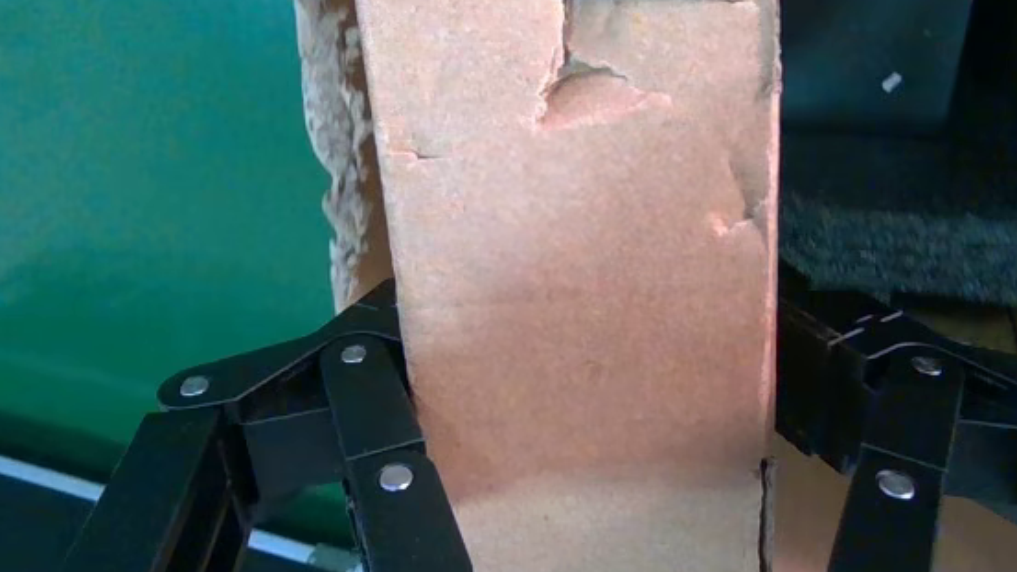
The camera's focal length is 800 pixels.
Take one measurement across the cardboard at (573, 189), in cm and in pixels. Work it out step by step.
Actual size ≈ 5.3 cm
Opposite edges: (385, 189), (773, 189)
Size in pixels = 773 − 385 = 388 px
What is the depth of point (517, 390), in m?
0.12
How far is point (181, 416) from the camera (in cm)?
10.9
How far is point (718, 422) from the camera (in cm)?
12.2
